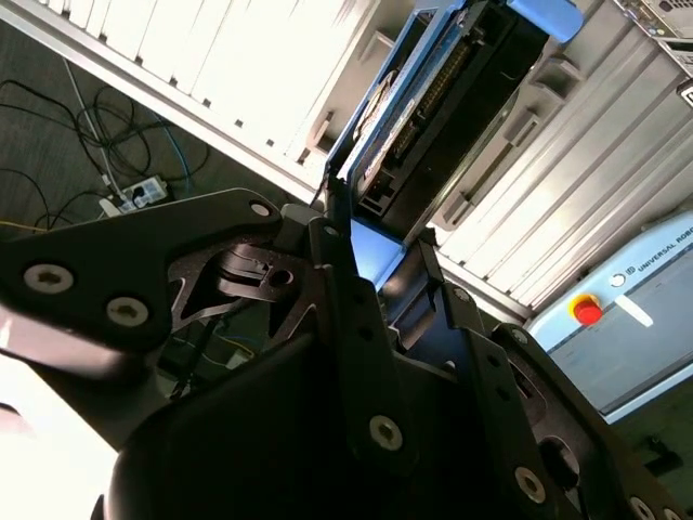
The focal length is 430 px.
Confirm or deny: the red button located at (586, 311) is wider than 2 centimeters. yes
Please estimate how far the red button located at (586, 311) lies from the disk located at (433, 119). [centimetres] 48 centimeters
For this image, determine the depth of the disk located at (433, 119). [centimetres] 13 centimeters
